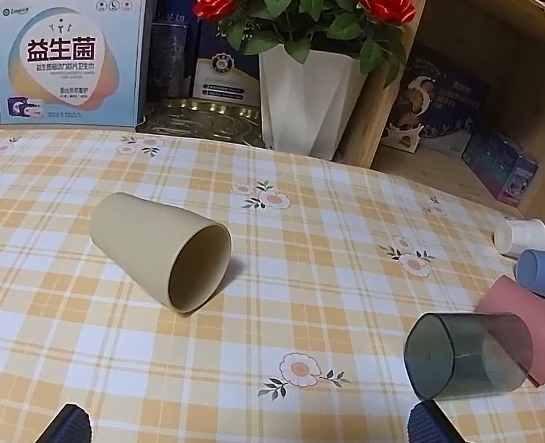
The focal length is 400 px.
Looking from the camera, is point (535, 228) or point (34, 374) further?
point (535, 228)

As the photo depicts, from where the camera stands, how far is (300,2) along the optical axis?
1.220 feet

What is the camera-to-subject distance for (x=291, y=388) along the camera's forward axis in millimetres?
257

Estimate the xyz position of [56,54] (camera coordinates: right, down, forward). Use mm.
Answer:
(-336, -286, 527)

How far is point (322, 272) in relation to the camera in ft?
1.212

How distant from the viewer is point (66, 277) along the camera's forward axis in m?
0.293

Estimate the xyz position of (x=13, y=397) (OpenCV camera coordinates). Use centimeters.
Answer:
(-17.0, 10.8, 19.7)

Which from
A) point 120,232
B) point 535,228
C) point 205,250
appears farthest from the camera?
point 535,228

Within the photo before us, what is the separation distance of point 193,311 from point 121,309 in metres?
0.057

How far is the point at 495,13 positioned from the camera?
0.645 meters

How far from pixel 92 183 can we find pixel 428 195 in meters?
0.473

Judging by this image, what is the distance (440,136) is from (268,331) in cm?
73.5

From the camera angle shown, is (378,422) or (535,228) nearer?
(378,422)

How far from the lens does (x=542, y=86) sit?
2.221 ft

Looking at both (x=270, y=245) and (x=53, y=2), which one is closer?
(x=270, y=245)

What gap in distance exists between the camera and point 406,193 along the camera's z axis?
561 mm

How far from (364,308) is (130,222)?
0.212m

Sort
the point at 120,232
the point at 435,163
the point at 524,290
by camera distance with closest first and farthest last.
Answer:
the point at 120,232
the point at 524,290
the point at 435,163

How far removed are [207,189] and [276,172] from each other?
0.110 meters

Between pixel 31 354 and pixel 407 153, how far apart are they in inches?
29.79

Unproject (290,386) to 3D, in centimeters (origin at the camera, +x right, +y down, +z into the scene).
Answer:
(1.4, 11.4, 25.8)

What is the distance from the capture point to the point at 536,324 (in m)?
0.299

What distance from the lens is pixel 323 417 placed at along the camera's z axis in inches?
9.55
